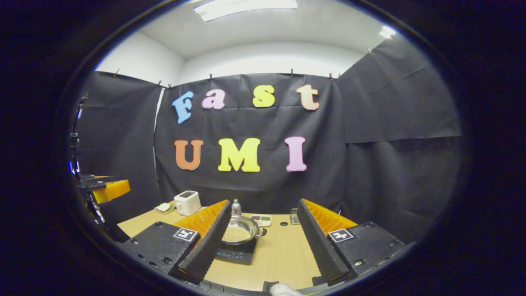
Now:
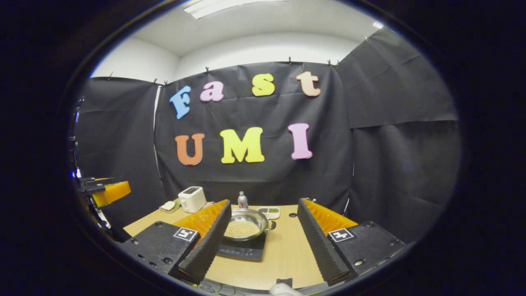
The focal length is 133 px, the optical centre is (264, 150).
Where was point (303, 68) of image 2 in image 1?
[304, 81]
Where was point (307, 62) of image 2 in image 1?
[309, 75]
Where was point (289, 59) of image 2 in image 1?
[291, 71]
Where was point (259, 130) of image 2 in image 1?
[257, 141]
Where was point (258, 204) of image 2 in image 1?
[251, 211]
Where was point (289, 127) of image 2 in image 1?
[286, 140]
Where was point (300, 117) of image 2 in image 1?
[297, 130]
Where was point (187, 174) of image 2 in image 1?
[184, 179]
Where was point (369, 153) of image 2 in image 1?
[362, 168]
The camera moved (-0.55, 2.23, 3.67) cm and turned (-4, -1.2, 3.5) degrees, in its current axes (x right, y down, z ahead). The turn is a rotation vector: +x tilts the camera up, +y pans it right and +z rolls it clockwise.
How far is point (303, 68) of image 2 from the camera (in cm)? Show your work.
Match in image 1: (304, 81)
Lens distortion: too large to triangulate
Depth by eye ≈ 106.9 cm
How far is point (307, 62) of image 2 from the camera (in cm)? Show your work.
Match in image 1: (309, 75)
Lens distortion: too large to triangulate
Depth by eye ≈ 107.0 cm
